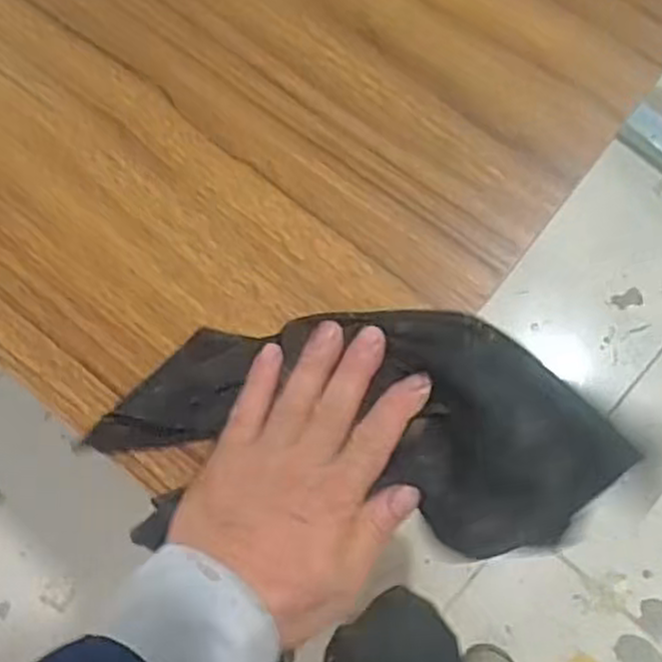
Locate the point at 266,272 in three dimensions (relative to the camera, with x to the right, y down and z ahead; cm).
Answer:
(-3.7, -3.3, 44.3)

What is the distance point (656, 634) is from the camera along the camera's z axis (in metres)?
1.17

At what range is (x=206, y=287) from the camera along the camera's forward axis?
0.45 meters

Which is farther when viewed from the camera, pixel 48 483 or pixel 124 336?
pixel 48 483

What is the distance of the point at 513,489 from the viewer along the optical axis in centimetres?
42.1

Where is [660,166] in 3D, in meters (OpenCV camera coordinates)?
(0.538, -0.268, 1.264)

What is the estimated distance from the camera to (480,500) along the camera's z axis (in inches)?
16.74

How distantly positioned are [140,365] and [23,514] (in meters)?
0.94

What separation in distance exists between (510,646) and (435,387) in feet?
3.00

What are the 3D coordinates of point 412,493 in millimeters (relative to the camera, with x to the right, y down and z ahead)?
(42, 85, 402)

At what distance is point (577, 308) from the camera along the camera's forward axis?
1253mm

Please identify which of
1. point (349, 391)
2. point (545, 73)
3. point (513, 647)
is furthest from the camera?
point (513, 647)

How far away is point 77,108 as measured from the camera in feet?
1.54

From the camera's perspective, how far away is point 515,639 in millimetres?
1176

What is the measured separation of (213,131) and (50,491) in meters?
0.96

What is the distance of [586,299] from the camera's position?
1.26 m

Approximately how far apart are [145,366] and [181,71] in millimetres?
179

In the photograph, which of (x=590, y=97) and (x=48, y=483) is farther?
(x=48, y=483)

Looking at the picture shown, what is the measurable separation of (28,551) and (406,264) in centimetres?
104.6

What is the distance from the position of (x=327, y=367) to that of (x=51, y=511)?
0.99 meters

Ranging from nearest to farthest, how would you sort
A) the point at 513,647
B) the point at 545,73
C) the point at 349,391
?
1. the point at 349,391
2. the point at 545,73
3. the point at 513,647

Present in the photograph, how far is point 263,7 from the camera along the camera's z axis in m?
0.47

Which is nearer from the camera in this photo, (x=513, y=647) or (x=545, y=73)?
(x=545, y=73)
